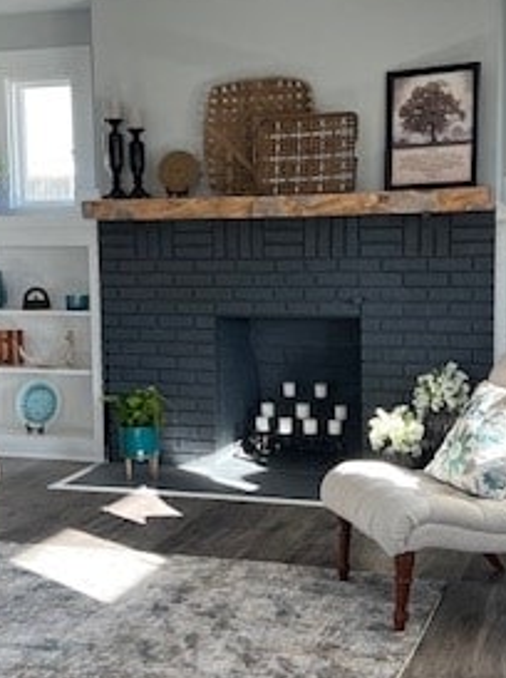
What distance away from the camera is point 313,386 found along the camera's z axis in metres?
6.36

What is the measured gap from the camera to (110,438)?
646 cm

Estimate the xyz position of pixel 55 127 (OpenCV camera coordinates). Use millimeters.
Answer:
(-1165, -1245, 6768)

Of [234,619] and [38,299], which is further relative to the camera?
[38,299]

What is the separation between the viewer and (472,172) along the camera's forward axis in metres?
5.72

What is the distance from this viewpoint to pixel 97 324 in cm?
647

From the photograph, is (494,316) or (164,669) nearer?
(164,669)

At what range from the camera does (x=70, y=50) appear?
6.64 meters

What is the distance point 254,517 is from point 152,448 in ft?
3.22

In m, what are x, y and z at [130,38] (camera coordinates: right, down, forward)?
(-0.66, -1.62, 6.21)

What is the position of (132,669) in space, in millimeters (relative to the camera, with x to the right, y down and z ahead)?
(-364, 996, 3471)

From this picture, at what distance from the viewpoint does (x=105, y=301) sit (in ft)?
21.1

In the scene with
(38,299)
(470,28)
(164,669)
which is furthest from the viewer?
(38,299)

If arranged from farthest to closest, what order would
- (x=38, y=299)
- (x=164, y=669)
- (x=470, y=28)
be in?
1. (x=38, y=299)
2. (x=470, y=28)
3. (x=164, y=669)

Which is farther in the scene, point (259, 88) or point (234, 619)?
point (259, 88)

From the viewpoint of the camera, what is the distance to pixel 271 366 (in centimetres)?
647

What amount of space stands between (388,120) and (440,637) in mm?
2907

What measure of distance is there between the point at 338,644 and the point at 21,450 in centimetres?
342

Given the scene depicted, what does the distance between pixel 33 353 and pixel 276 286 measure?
171 cm

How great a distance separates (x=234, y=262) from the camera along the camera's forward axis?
6181 mm

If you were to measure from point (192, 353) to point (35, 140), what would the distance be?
1668 millimetres

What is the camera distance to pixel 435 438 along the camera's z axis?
5.63 meters

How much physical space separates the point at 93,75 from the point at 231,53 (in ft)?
2.76
